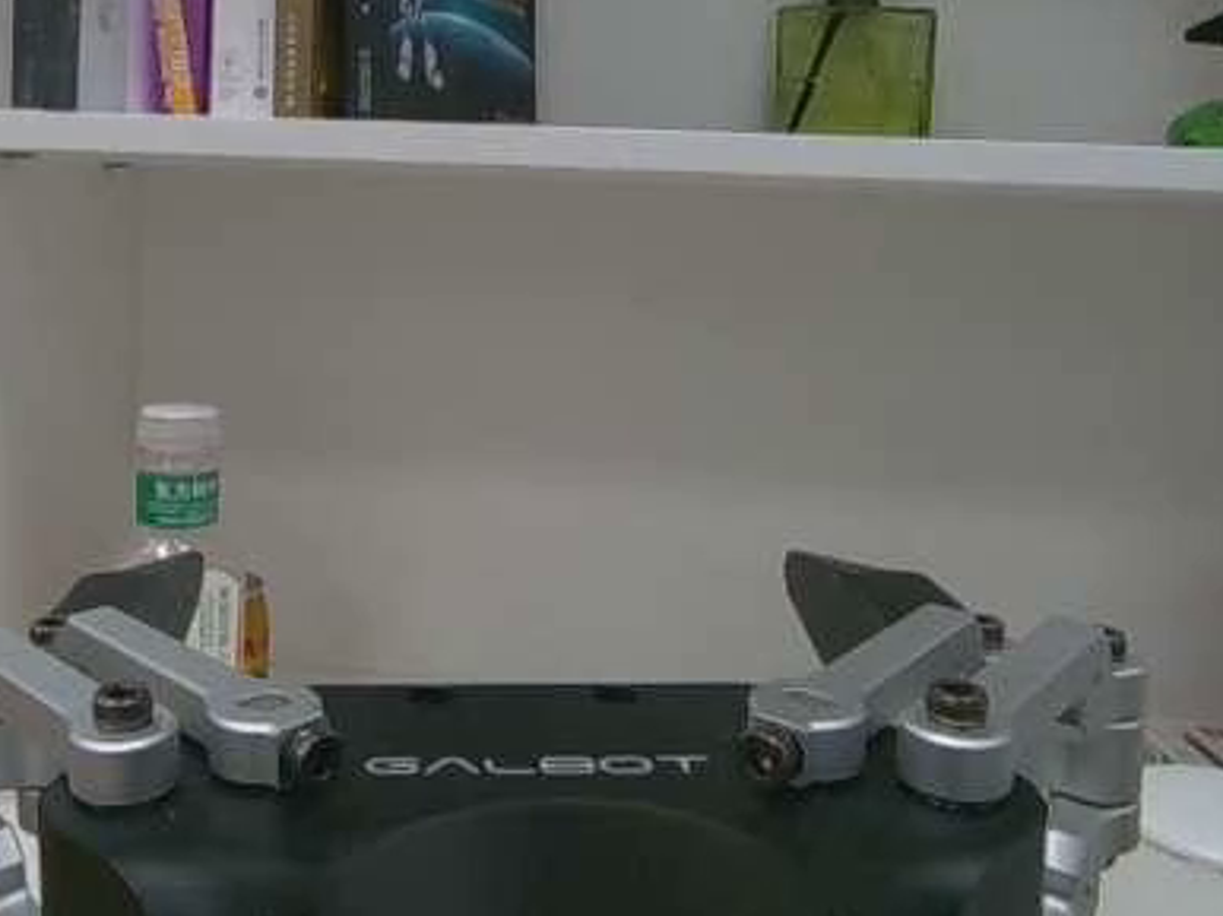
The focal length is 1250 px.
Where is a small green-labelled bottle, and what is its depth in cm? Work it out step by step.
Pixel: (853, 58)
Opposite edges: (771, 42), (932, 48)
Apparent span = sqrt((932 - 771)**2 + (48 - 42)**2) = 161 px
Real span ~ 9.2 cm
Depth = focal length * real span / apparent span = 1250 * 9.2 / 161 = 71.4 cm
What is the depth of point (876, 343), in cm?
77.1
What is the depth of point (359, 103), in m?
0.61
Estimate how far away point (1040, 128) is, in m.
0.76
